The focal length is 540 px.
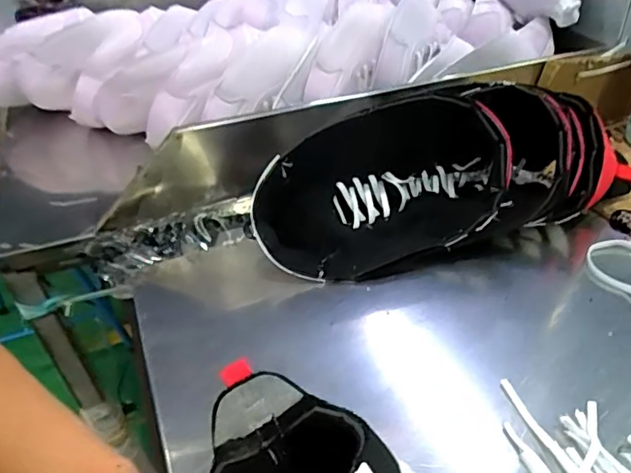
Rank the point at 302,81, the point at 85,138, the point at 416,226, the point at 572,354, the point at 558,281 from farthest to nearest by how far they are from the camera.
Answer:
the point at 85,138 → the point at 302,81 → the point at 416,226 → the point at 558,281 → the point at 572,354

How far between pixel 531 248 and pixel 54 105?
0.694 m

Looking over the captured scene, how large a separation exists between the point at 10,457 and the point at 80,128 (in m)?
0.663

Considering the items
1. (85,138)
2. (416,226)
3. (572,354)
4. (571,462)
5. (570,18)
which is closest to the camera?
(571,462)

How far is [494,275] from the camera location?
513 mm

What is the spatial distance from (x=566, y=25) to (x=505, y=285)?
45.6cm

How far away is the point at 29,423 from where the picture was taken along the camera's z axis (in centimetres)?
28.0

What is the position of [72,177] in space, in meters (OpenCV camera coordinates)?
(-0.363, -0.083, 0.895)

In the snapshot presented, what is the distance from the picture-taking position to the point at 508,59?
0.684 meters

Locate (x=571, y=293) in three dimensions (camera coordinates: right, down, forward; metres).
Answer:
(0.241, 0.053, 0.479)

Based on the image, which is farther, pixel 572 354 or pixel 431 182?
pixel 431 182

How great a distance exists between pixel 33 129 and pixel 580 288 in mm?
787

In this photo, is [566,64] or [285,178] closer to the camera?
[285,178]

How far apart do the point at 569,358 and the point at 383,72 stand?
45.9 centimetres

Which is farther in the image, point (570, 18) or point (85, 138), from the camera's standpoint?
point (85, 138)

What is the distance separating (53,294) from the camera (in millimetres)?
634

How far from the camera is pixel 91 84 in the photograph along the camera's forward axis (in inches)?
32.17

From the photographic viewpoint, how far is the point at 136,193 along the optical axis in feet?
1.983

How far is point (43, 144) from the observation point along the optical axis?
879 millimetres

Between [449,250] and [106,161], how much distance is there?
22.23 inches

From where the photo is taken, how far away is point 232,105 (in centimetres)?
67.9

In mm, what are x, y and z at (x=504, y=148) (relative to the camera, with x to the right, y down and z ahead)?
(181, -82, 512)

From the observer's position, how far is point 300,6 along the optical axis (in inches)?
33.62
